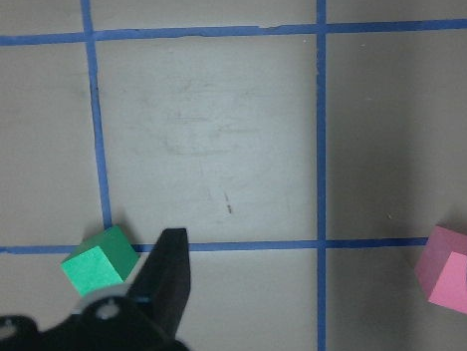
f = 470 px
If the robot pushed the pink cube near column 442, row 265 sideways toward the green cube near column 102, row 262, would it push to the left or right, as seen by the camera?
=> left
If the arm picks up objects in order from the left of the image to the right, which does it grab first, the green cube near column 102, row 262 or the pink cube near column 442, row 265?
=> the green cube
